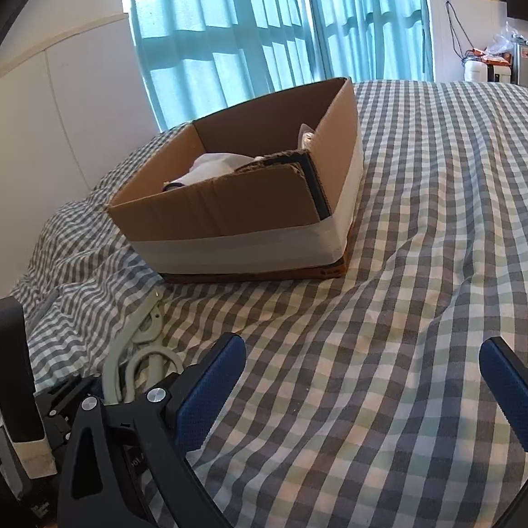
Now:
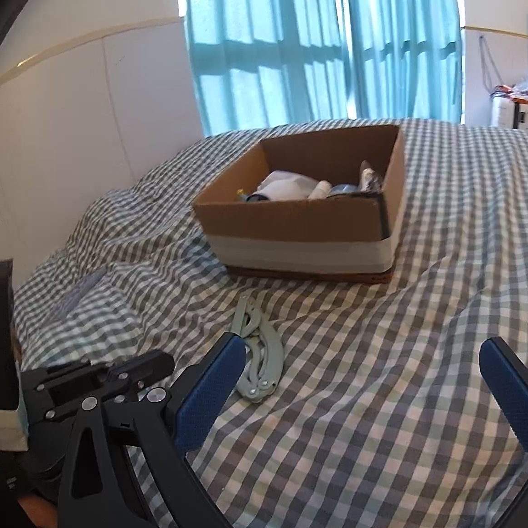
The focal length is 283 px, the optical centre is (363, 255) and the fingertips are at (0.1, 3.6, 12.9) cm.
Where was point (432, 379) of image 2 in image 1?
[403, 421]
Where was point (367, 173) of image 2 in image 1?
[307, 137]
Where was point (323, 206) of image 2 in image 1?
[234, 183]
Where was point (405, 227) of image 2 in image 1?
[365, 201]
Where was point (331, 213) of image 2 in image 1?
[246, 191]
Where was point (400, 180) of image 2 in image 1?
[346, 140]
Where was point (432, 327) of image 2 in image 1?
[403, 338]
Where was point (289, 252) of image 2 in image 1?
[212, 250]
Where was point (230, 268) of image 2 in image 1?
[165, 276]
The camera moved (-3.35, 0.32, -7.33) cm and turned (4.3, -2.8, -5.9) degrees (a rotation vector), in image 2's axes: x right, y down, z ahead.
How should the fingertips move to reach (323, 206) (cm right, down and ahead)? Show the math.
In image 1: (234, 183)
Lens distortion: too large to triangulate
Estimated depth ≈ 23.0 cm
Right of the camera = (x − centre x) × depth ÷ focal length = (323 − 363) × 23.0 ÷ 283 = -3.3 cm
Down from the camera = (y − centre y) × depth ÷ focal length = (206 − 255) × 23.0 ÷ 283 = -4.0 cm
Offset = (right, down, depth) − fingertips = (-3.3, -4.0, 23.0) − (0.1, 3.6, 12.9) = (-3.4, -7.6, 10.1) cm
Would the fingertips close on that exact spot? no
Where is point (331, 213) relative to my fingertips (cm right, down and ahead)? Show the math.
In image 1: (246, 191)
Lens distortion: too large to triangulate
Estimated depth ≈ 23.4 cm
Right of the camera = (x − centre x) × depth ÷ focal length = (331 − 363) × 23.4 ÷ 283 = -2.6 cm
Down from the camera = (y − centre y) × depth ÷ focal length = (213 − 255) × 23.4 ÷ 283 = -3.5 cm
Offset = (right, down, depth) − fingertips = (-2.6, -3.5, 23.4) − (0.1, 3.6, 12.9) = (-2.7, -7.1, 10.5) cm
Would the fingertips close on that exact spot? no
